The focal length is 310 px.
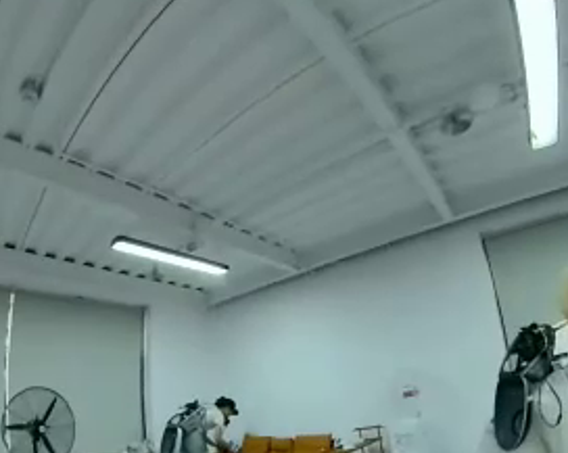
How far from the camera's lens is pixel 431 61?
1671mm

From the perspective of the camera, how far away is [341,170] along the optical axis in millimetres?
2578

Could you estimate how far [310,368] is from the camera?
11.226 ft

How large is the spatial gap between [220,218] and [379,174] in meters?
1.550

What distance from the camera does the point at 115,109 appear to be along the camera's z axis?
1.958 m

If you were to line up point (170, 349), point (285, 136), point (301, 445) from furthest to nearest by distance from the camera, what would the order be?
point (170, 349)
point (301, 445)
point (285, 136)

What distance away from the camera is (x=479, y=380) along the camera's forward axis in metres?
2.236

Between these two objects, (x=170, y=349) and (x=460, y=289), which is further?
(x=170, y=349)

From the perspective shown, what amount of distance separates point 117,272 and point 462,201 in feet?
13.812

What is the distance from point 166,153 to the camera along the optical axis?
235.0cm

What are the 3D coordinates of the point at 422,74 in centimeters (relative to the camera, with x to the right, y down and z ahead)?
(77.0, -94.9, 175.4)

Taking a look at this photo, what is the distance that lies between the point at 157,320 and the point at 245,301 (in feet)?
4.154

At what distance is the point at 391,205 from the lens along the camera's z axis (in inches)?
120.27

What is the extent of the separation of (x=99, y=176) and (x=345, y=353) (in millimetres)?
2859

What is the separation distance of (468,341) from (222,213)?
2655 mm

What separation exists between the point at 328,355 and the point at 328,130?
2418 mm

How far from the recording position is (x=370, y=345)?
3069mm

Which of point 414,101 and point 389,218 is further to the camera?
point 389,218

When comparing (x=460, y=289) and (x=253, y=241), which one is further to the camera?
(x=253, y=241)

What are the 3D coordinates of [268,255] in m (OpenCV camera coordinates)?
(-0.180, 0.323, 3.610)

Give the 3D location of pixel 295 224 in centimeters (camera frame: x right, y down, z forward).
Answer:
(11.7, -2.5, 337.2)

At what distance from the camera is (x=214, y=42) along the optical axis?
5.369 ft

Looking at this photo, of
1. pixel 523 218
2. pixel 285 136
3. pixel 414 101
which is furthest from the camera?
pixel 523 218
